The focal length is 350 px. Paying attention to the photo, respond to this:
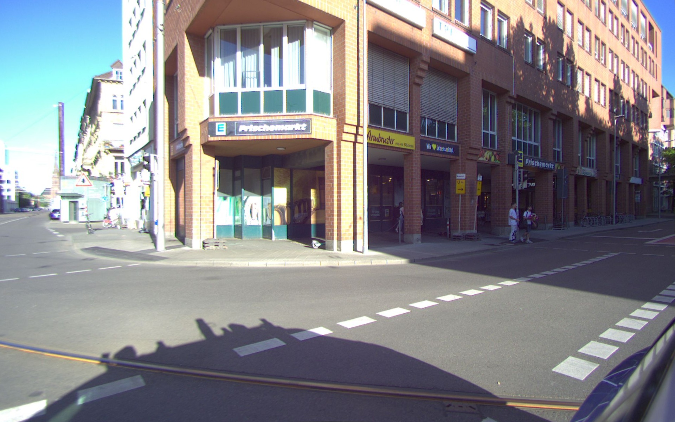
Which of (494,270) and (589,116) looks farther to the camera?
(589,116)

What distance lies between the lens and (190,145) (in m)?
12.5

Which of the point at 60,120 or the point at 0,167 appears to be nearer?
the point at 0,167

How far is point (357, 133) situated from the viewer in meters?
12.0

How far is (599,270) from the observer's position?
8.39m

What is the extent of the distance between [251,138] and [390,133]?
5188 mm

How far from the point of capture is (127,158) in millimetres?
22985

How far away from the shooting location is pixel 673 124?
64606 millimetres

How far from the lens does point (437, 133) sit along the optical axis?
1567 cm

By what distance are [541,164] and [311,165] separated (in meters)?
14.8

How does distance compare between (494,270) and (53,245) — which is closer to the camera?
(494,270)

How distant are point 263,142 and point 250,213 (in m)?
3.87

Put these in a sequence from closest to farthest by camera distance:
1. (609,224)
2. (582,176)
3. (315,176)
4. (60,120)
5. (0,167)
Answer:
(315,176), (609,224), (582,176), (0,167), (60,120)

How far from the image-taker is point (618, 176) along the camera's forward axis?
3155 centimetres

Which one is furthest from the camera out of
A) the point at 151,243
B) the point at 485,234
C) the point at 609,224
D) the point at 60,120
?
the point at 60,120

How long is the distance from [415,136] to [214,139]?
788 cm

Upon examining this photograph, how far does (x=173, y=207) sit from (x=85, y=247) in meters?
3.85

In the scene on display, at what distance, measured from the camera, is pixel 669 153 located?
185ft

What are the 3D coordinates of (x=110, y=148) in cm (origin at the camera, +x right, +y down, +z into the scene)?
(-2496, -632, 3909)

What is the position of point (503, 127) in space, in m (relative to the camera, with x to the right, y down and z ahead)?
(9.20, -4.11, 18.78)

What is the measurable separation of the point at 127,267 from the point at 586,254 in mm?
14051

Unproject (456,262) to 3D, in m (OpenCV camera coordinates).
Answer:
(3.60, 1.55, 10.21)

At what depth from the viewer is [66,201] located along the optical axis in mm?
34118
